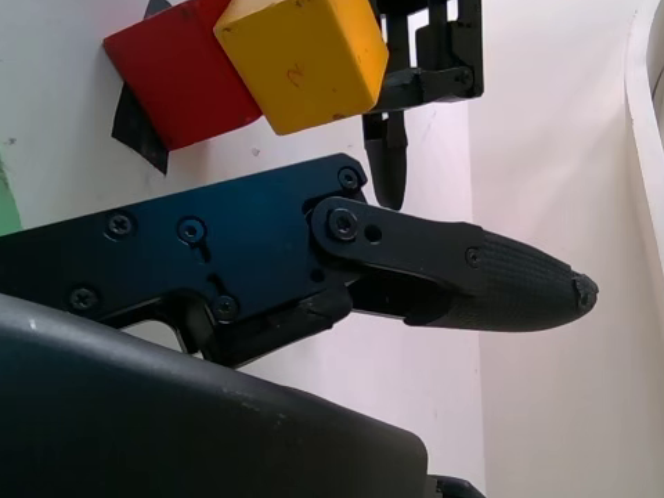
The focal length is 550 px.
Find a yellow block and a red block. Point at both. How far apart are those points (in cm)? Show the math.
Yellow block: pixel (298, 32), depth ~ 19.4 cm
Red block: pixel (169, 57), depth ~ 20.7 cm
Difference in the image plane ~ 5.2 cm
Depth difference = 20.7 - 19.4 = 1.3 cm
Total distance = sqrt(difference in the image plane**2 + depth difference**2) = sqrt(5.2**2 + 1.3**2) = 5.4 cm
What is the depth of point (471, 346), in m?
0.676
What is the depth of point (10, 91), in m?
0.174
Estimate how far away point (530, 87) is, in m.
1.016
